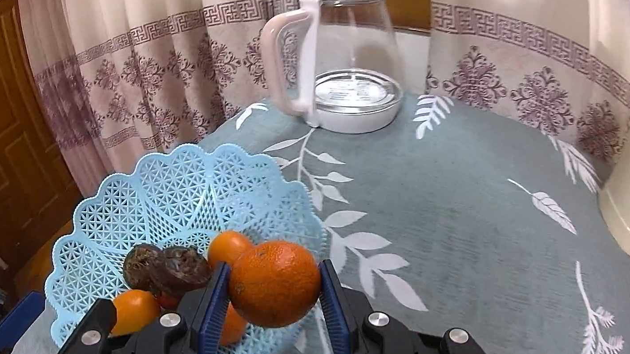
| width across the orange at x=275, y=280 | 36 mm |
| spatial distance the orange at x=275, y=280 to the light blue lattice fruit basket at x=183, y=196 | 178 mm |
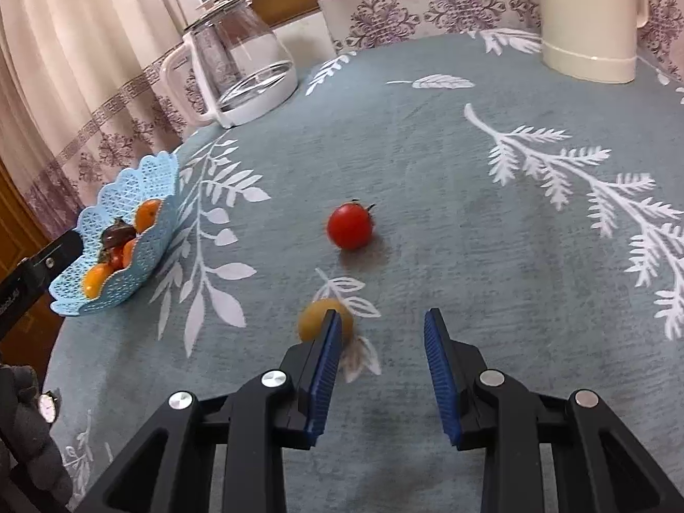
| width across the red tomato at x=349, y=228 | 28 mm |
| spatial distance the small yellow-brown fruit at x=312, y=317 to the red tomato at x=349, y=228 | 59 mm |
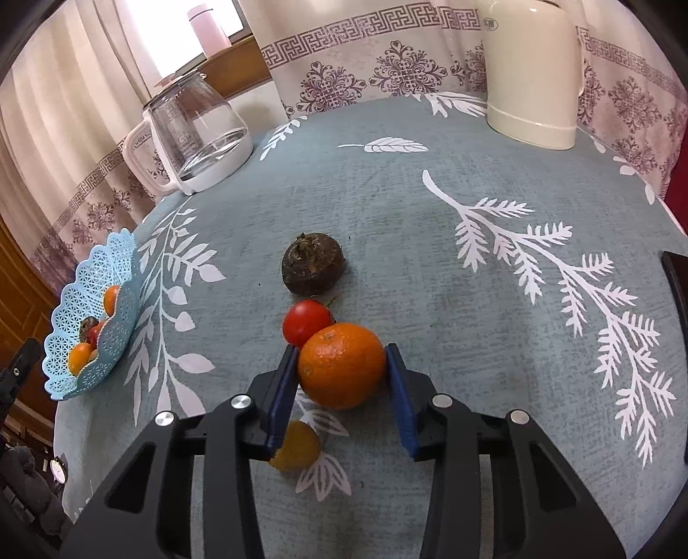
| width across the dark brown fruit at x=314, y=261 | 42 mm |
| spatial distance the small yellow fruit at x=299, y=451 to the orange at x=340, y=369 | 42 mm |
